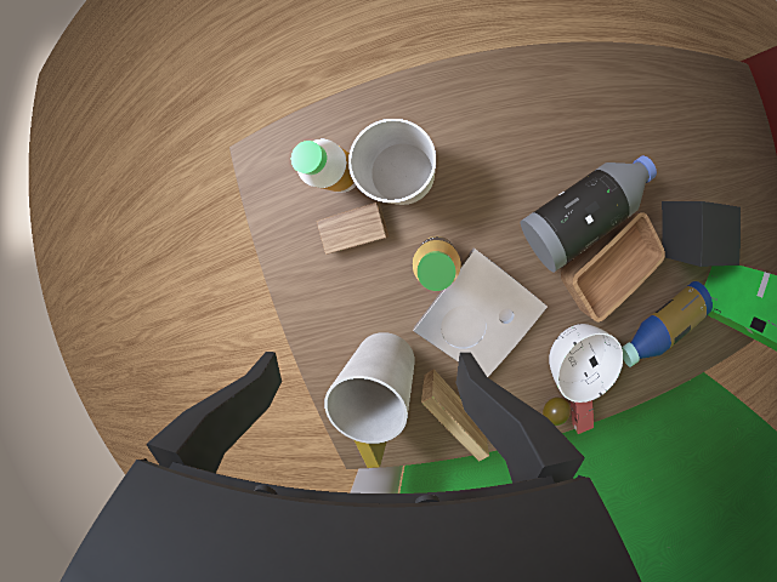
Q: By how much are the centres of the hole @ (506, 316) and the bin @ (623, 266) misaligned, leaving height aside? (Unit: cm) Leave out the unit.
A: 15.4
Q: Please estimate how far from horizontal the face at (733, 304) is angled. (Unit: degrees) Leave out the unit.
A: 90
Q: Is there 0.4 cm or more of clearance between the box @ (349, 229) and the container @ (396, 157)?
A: Yes
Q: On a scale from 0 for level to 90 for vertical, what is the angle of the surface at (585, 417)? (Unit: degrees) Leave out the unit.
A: 0
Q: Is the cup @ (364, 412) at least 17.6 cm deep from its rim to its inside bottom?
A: No
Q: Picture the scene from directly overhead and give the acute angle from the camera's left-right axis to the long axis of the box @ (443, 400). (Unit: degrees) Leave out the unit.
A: 49
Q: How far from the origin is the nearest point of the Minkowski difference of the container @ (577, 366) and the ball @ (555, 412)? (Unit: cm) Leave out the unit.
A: 1.5
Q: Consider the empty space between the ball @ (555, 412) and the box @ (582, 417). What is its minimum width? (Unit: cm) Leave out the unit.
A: 0.7
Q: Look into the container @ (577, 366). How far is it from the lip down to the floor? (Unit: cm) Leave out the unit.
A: 4.2
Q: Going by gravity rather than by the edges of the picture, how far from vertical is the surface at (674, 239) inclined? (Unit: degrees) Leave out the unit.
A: 0
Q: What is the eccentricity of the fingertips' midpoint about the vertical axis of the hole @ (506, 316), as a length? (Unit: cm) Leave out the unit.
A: 12.0
